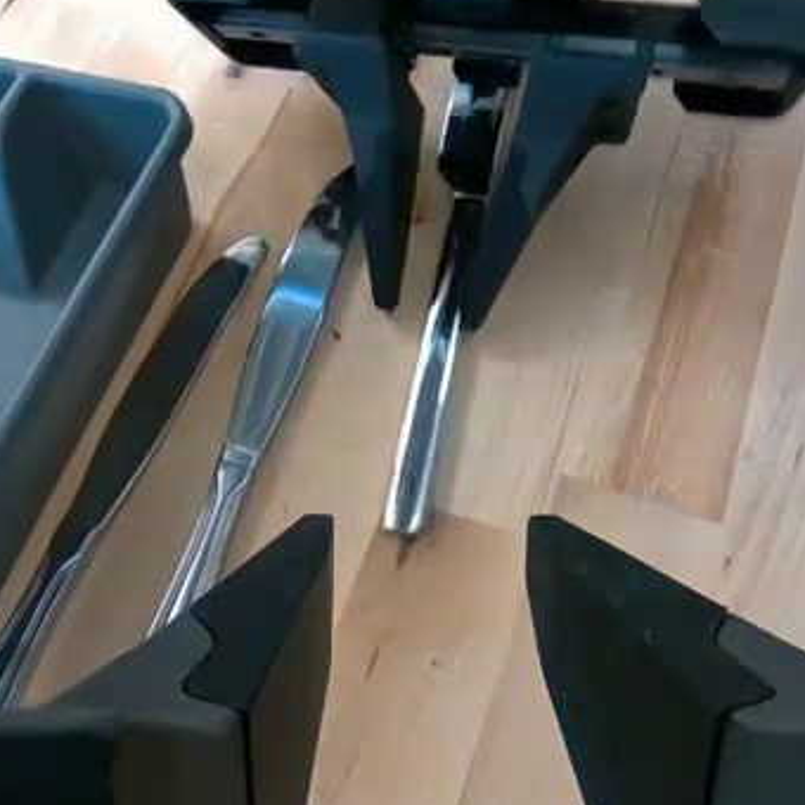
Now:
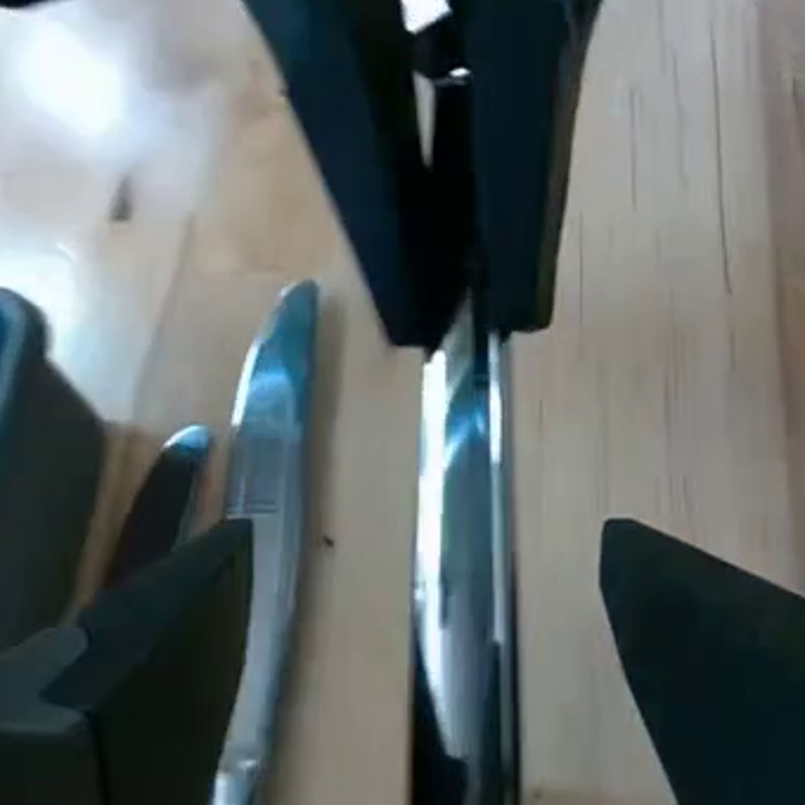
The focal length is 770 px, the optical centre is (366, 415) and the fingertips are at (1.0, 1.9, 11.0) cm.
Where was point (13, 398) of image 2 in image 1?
[155, 178]
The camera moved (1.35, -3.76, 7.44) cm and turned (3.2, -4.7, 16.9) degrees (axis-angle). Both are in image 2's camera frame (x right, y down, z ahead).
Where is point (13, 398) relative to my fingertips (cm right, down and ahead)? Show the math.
In image 1: (155, 178)
Lens distortion: small
Without the rotation = (155, 178) rotated by (-3.2, 4.7, -16.9) degrees = (172, 288)
Shift in x = 172 − 13 = 159 px
Pixels from centre = 172 − 366 = -194 px
Depth = (focal length × move right − pixels from centre × move ahead) / shift = (770 × 1.35 − (-194) × 7.44) / 159 = (1039.5 − (-1443.36)) / 159 = 2482.86 / 159 = 15.6 cm
Right of the camera = (x − centre x) × depth / focal length = (13 − 366) × 15.6 / 770 = -7.2 cm
Down from the camera = (y − centre y) × depth / focal length = (398 − 415) × 15.6 / 770 = -0.3 cm
Offset = (right, down, depth) − fingertips = (-7.2, -0.3, 15.6) − (1.0, 1.9, 11.0) = (-8.2, -2.2, 4.6) cm
Would the fingertips close on that exact spot? no
